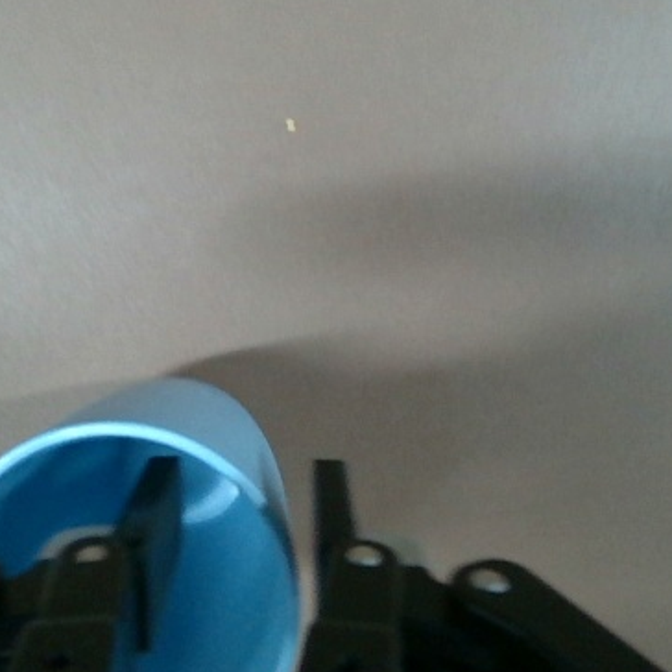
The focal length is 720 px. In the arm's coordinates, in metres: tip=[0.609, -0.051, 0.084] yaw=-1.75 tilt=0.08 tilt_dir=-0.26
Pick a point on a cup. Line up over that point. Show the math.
Cup: at (222, 447)
Where the gripper would land: (258, 445)
Offset right in the image ≈ -0.004 m
Offset up in the image ≈ 0.022 m
Image right, in the arm's axes = (cos(yaw), sin(yaw)) = (cos(-1.75), sin(-1.75)) = (-0.178, -0.984)
Image up, in the arm's axes = (-sin(yaw), cos(yaw)) = (0.984, -0.178)
Move = offset right · image right + offset up · image up = -0.004 · (-0.178, -0.984) + 0.022 · (0.984, -0.178) = (0.022, 0.000) m
Goal = tip + move = (0.609, -0.051) + (0.022, 0.000) = (0.631, -0.051) m
Length of the move = √(0.022² + 0.000²) = 0.022 m
Lined up already (within 0.02 m)? 0.022 ≥ 0.02, so no
